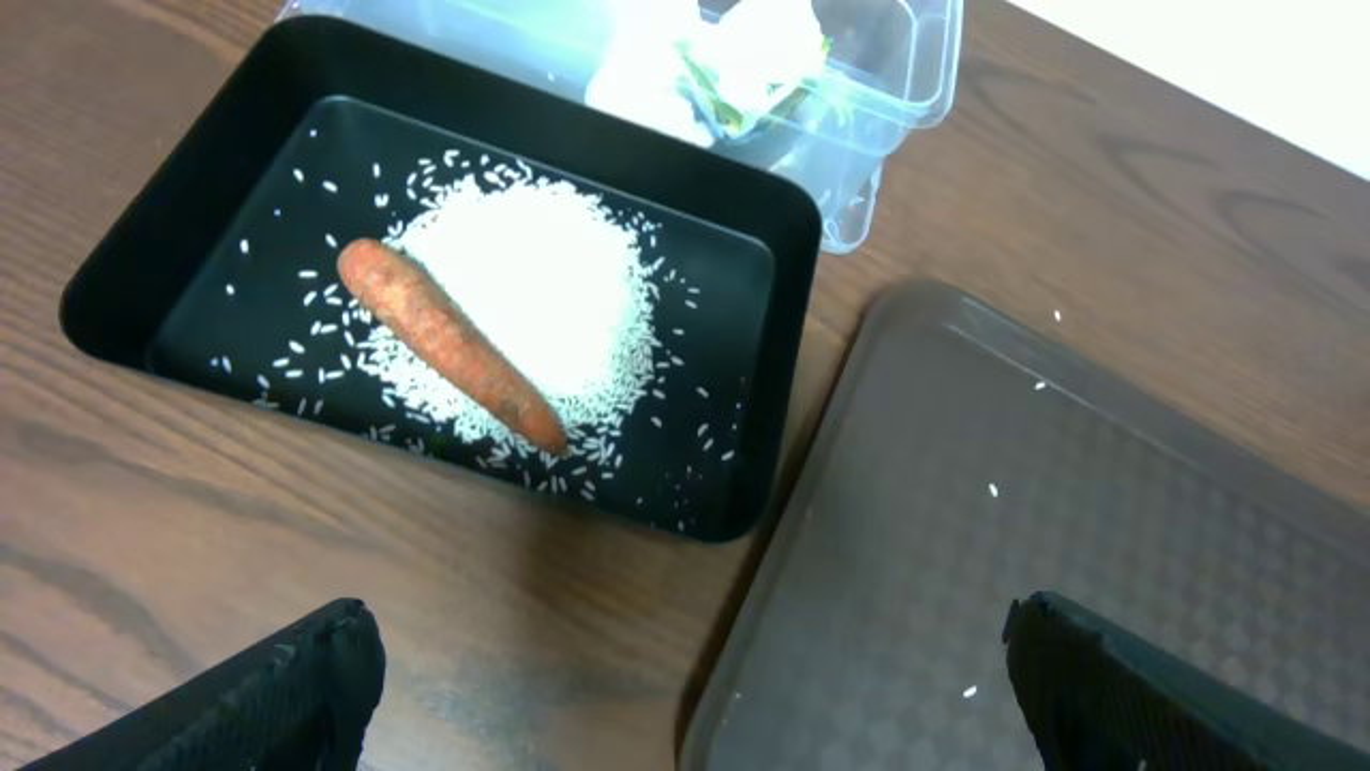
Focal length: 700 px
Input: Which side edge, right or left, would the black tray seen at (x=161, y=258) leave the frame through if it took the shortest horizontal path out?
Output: left
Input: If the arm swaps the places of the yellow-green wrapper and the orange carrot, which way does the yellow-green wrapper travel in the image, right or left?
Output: left
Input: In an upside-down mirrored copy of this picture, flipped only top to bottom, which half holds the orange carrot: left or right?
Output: left
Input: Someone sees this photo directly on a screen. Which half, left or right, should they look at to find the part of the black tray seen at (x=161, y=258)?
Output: left
